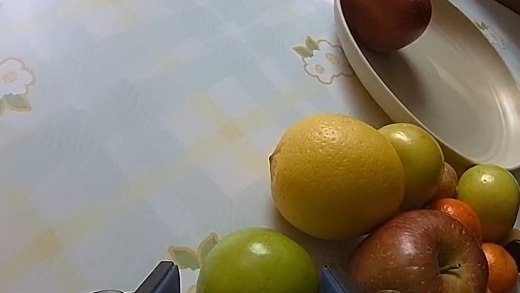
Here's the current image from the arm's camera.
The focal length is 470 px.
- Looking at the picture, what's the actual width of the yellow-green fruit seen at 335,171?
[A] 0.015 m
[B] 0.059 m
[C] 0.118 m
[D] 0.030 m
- B
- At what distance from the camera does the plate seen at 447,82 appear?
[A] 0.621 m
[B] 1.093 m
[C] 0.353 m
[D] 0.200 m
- C
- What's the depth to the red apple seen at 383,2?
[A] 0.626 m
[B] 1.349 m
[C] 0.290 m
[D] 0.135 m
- C
